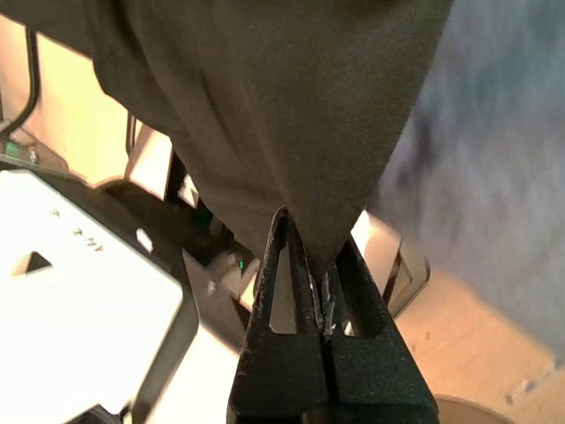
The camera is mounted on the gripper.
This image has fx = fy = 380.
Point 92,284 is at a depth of 27.6 centimetres.
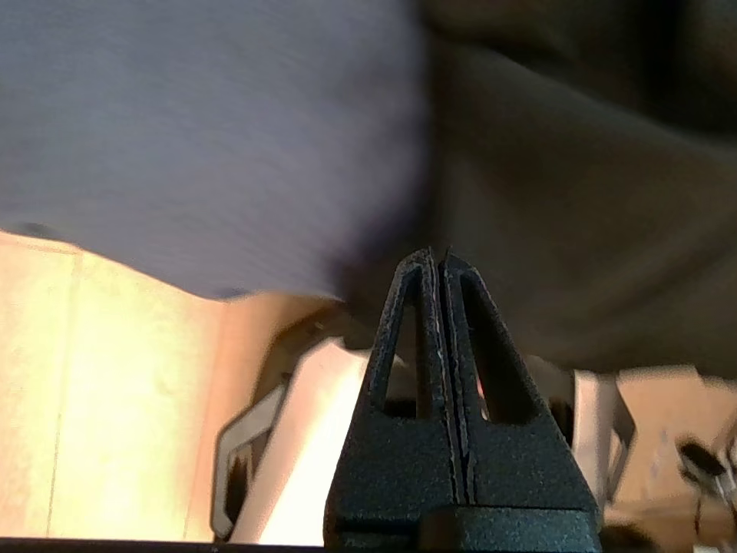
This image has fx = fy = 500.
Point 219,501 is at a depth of 56.5 centimetres.
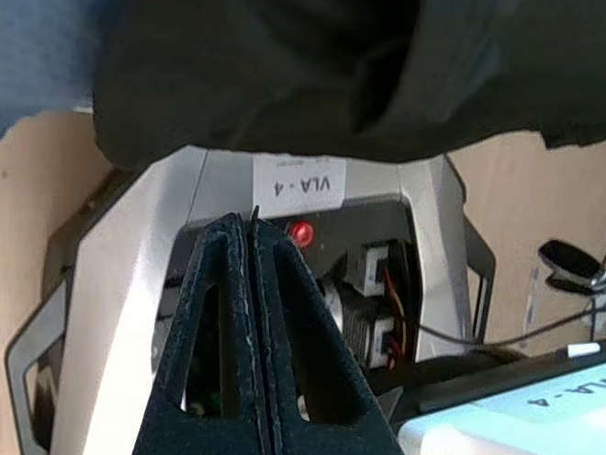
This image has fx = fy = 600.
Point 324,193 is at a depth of 58.8 centimetres.
